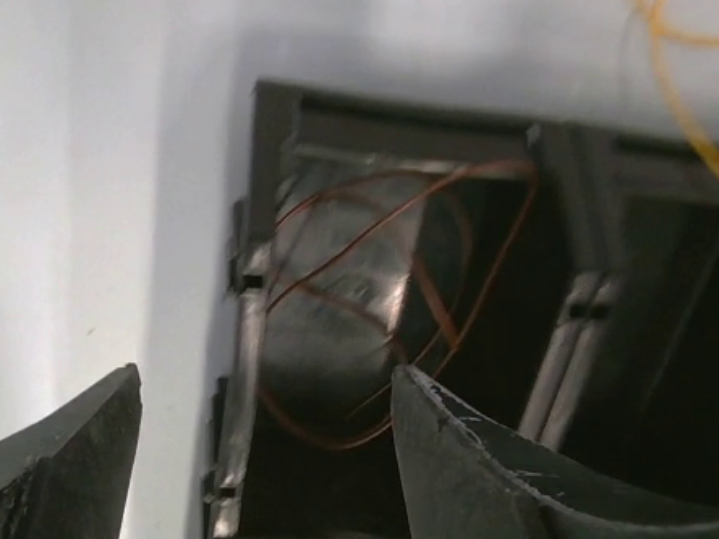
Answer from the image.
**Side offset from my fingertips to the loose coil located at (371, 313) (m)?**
0.050 m to the right

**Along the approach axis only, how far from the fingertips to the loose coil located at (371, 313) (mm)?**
about 105 mm

